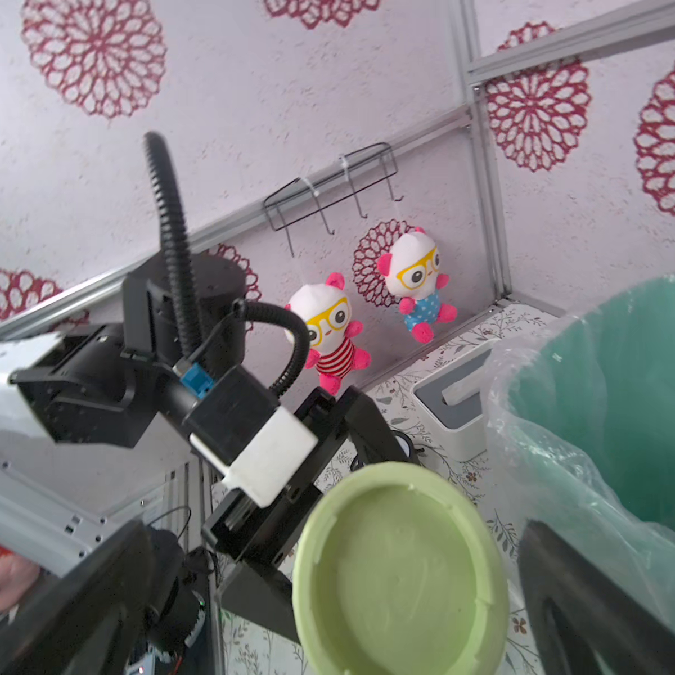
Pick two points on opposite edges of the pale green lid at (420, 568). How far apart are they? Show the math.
Actual size ≈ 7.2 cm
Opposite edges: (294, 568), (502, 568)
Size in pixels = 502 − 294 = 208 px
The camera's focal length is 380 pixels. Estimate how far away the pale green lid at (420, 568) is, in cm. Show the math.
Distance = focal length × actual size / size in pixels = 380 × 7.2 / 208 = 13.2 cm
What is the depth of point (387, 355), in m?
0.811
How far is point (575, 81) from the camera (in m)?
0.543
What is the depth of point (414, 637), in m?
0.131
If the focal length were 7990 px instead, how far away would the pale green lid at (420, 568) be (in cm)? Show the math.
Distance = focal length × actual size / size in pixels = 7990 × 7.2 / 208 = 276.6 cm
